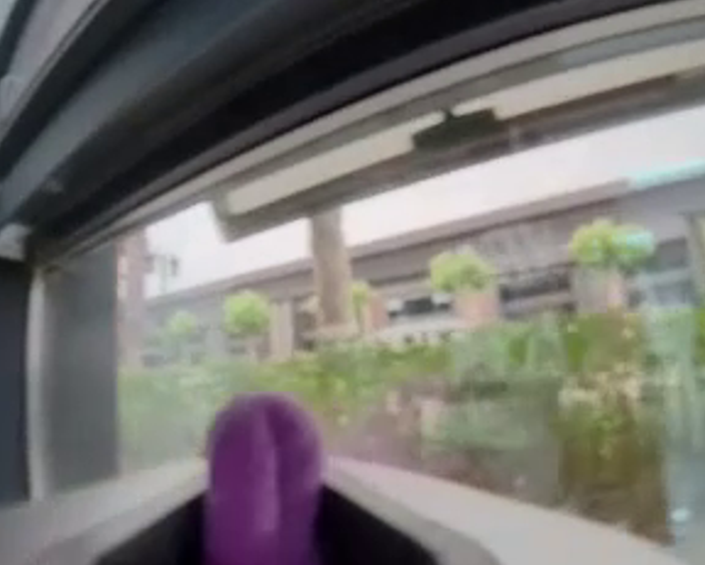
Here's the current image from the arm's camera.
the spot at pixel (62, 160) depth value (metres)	0.173
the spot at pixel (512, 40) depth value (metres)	0.138
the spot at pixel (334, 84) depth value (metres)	0.159
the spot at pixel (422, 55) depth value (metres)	0.145
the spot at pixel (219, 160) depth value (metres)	0.202
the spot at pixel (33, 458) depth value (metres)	0.273
